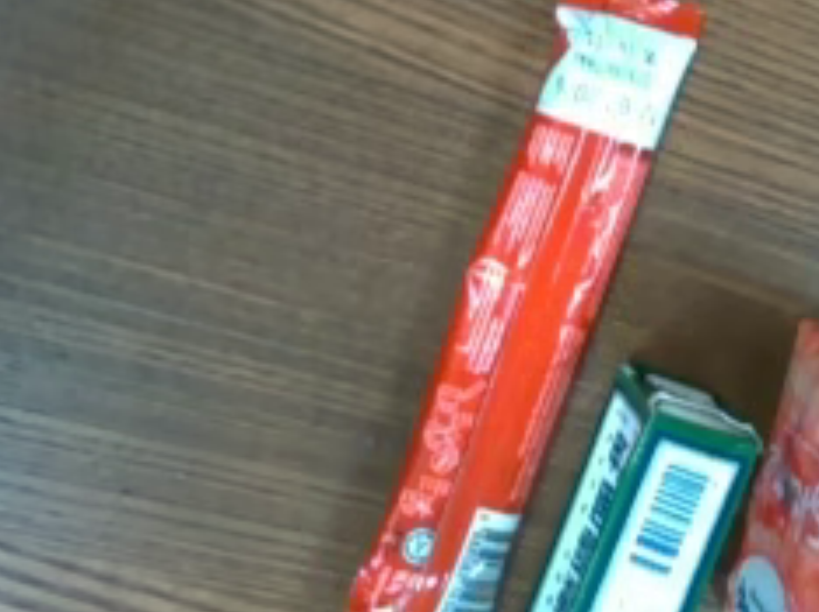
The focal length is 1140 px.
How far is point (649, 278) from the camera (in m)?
0.25
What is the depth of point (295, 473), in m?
0.24
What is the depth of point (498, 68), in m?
0.24
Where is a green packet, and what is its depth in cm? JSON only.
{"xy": [659, 491], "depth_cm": 22.3}
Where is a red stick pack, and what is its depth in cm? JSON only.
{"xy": [428, 582], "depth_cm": 24.1}
